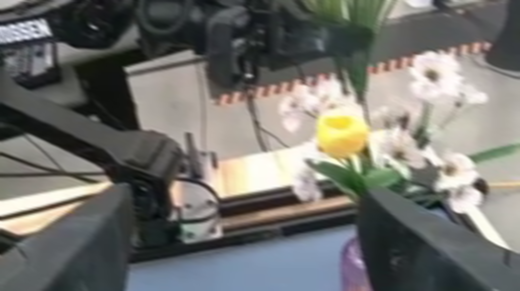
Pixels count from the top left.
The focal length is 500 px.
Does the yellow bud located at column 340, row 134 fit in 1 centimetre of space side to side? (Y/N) N
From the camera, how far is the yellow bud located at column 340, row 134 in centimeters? 32.5
